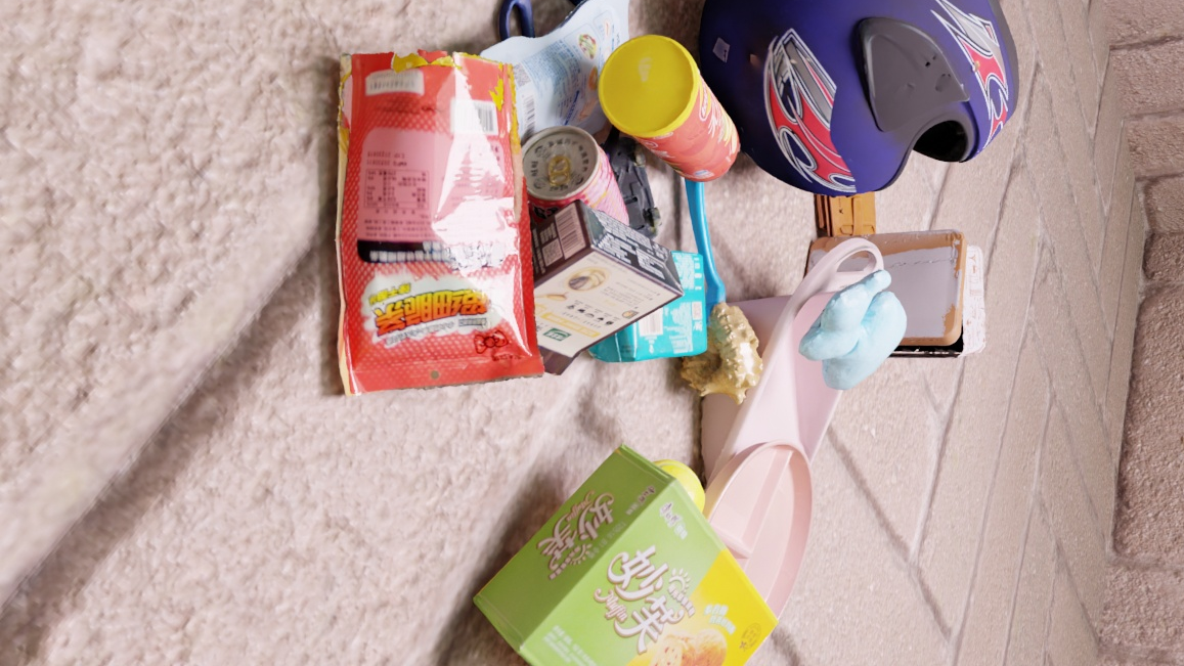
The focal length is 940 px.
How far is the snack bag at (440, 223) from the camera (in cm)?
58.4
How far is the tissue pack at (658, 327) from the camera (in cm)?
78.9
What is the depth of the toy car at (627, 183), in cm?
77.5
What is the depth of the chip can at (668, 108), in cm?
74.8
